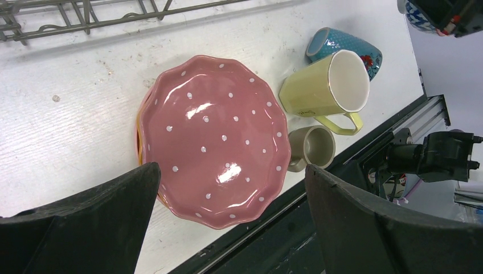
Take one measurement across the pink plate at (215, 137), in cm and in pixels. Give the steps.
True size ≈ 19.1 cm
Opposite edges: (177, 66), (254, 218)
Size in pixels = sqrt((254 - 177)^2 + (218 - 66)^2) = 170 px
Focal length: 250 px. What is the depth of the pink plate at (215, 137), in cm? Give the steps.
Distance = focal length * true size / size in pixels = 250 * 19.1 / 170 = 28.1 cm
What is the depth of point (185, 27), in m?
0.329
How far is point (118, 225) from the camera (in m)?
0.101
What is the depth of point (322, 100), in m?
0.317
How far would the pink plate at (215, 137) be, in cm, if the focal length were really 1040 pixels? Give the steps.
Distance = focal length * true size / size in pixels = 1040 * 19.1 / 170 = 116.8 cm
